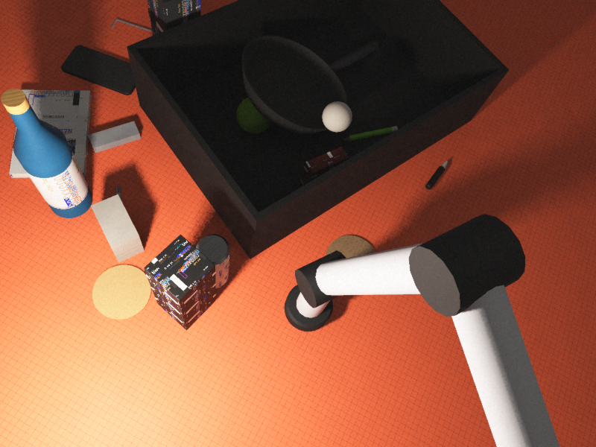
Operator: Is the phone near (100, 69) or is the block near (118, 228) the farther one from the camera?
Robot: The phone
Operator: Taking the spot at pixel (382, 360) as the reference, how far behind it is the spot at pixel (358, 105) in depth in metres?
Robot: 0.220 metres
Operator: What's the depth to the marker near (436, 176) in metres?
Robot: 1.075 metres
Operator: Distance of the phone near (100, 69) relative to the spot at pixel (382, 360) in metres?
Robot: 0.807 metres
Operator: What's the camera-distance offset of the spot at pixel (319, 26) beyond the spot at pixel (123, 141) in metres?
Robot: 0.205 metres
Operator: How far are the block near (118, 228) and the marker near (436, 176) from each other in metres?
Robot: 0.633 metres
Operator: Taking depth into account, what's the distance between the spot at pixel (123, 141) and the spot at pixel (242, 139) in metres?
Robot: 0.233 metres
Operator: Looking at this photo, what's the depth of the spot at pixel (380, 334) in metres?
Robot: 0.935 metres
